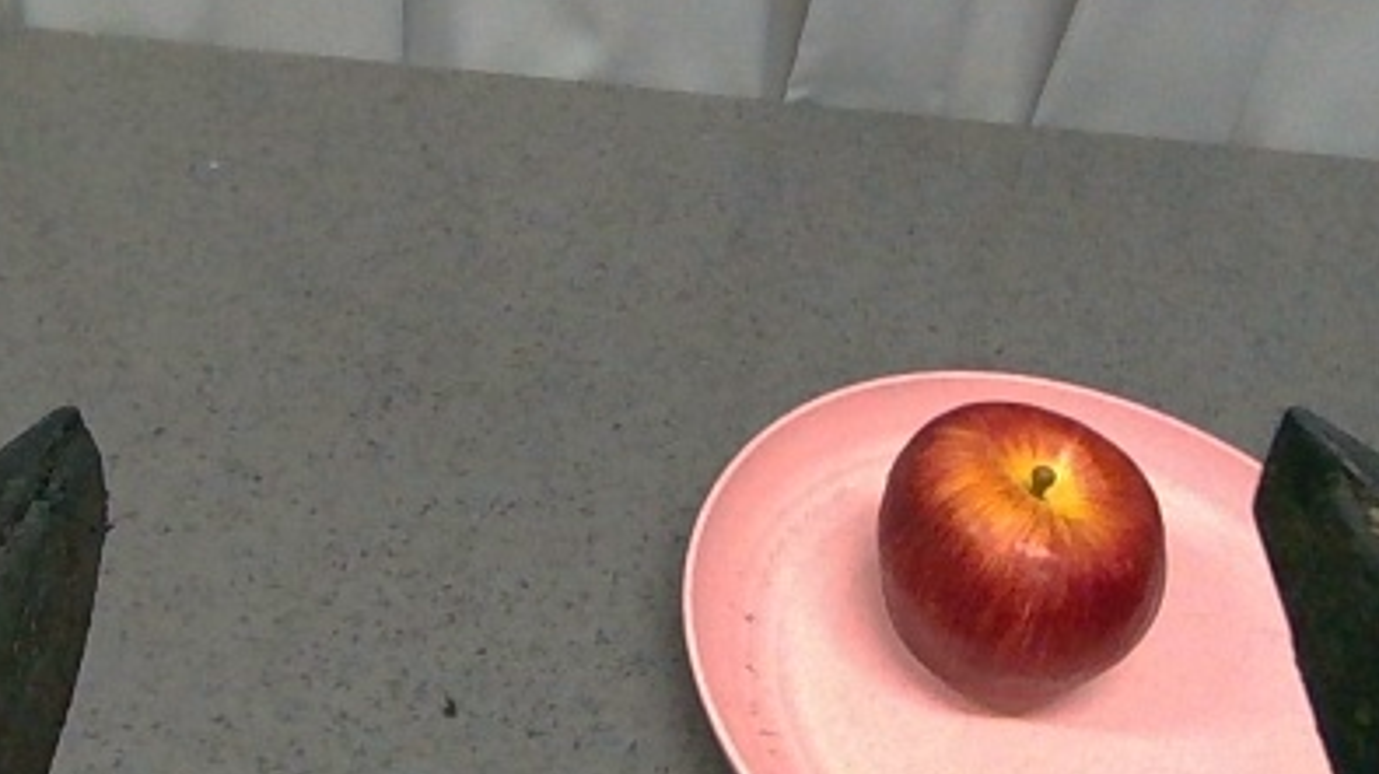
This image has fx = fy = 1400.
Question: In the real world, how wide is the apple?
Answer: About 3.0 inches.

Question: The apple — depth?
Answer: About 14.7 inches.

